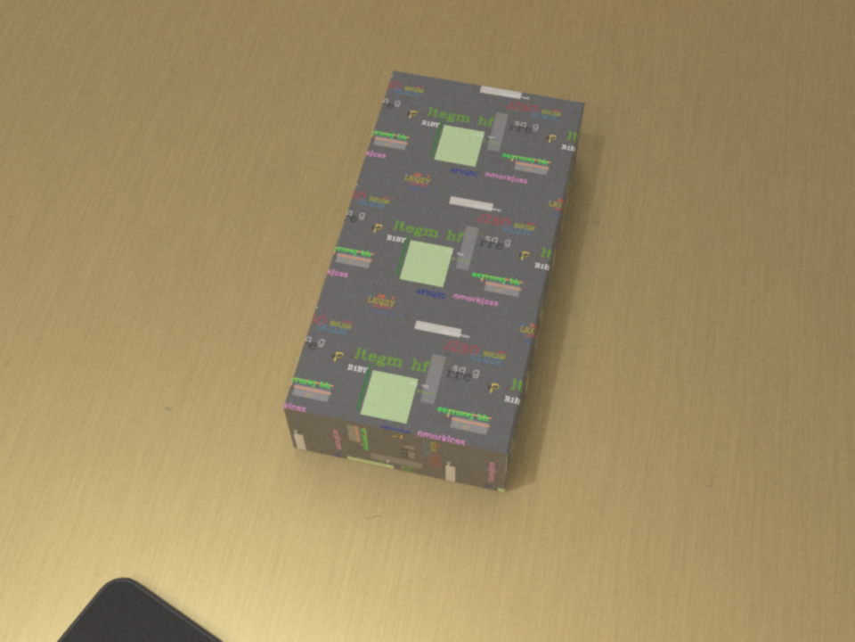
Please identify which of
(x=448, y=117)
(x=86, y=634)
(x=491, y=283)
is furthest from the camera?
(x=448, y=117)

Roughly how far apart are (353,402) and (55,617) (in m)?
0.141

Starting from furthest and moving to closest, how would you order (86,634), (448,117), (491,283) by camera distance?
(448,117) → (491,283) → (86,634)

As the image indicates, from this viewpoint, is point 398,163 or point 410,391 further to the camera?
point 398,163

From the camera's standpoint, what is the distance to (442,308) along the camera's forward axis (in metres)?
0.492

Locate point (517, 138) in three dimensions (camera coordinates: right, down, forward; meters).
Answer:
(0.040, -0.080, 0.535)

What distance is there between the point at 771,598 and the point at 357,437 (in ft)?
0.562

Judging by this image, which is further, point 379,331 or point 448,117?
point 448,117

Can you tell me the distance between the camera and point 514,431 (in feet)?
1.560

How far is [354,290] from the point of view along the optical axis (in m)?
0.497

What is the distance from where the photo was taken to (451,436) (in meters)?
0.464

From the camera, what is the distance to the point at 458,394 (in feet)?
1.550

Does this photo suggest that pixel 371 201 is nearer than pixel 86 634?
No

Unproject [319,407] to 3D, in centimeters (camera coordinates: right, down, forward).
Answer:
(-4.2, 3.3, 47.0)

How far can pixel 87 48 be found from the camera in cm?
61.8

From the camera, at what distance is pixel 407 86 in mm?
551

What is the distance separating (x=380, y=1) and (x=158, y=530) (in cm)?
29.9

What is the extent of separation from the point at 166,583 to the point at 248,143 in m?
0.218

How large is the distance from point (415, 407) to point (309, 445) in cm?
5.5

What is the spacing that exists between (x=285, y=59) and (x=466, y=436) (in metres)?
0.245

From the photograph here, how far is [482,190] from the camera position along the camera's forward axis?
521mm

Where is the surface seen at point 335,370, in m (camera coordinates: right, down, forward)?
(-0.036, 0.019, 0.479)

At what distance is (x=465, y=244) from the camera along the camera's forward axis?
1.665 ft
